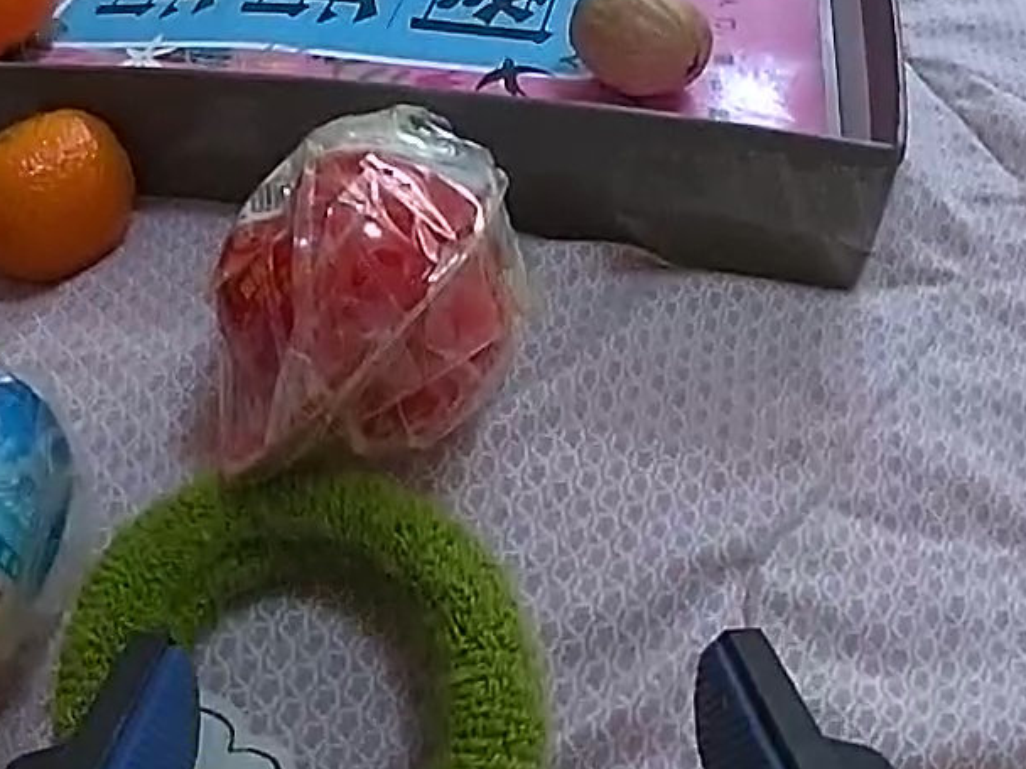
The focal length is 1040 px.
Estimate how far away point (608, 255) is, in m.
0.212
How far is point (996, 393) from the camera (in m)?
0.187
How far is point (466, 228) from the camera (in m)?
0.150
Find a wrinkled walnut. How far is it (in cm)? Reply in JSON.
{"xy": [643, 34], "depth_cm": 22.2}
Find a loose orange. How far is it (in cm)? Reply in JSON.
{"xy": [48, 194], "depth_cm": 20.5}
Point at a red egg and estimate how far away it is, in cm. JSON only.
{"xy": [373, 295], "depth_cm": 14.3}
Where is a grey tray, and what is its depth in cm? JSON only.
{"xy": [871, 152], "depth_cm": 18.6}
